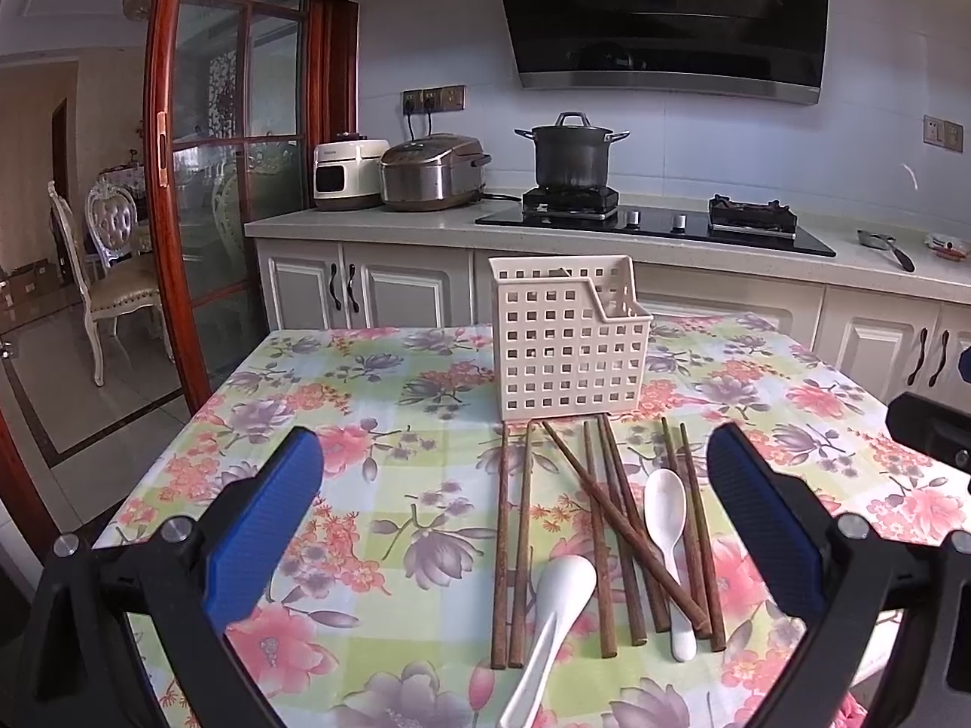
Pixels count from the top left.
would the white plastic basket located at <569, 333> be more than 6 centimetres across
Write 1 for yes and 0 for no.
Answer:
1
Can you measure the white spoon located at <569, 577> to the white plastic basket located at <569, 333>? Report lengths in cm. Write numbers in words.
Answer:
twenty-two centimetres
